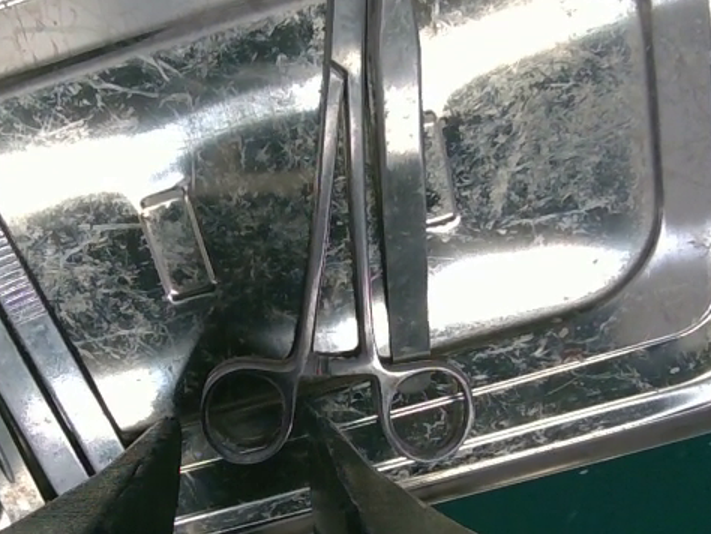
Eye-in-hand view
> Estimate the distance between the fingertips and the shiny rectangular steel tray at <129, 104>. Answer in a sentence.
Right now, the shiny rectangular steel tray is 8.0 centimetres from the gripper tips.
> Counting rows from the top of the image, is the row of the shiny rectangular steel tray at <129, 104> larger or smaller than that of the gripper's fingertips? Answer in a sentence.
The row number is smaller for the shiny rectangular steel tray at <129, 104>.
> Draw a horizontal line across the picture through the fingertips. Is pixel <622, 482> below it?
Yes.
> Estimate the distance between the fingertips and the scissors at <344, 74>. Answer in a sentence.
Right now, the scissors at <344, 74> are 8.6 centimetres from the gripper tips.
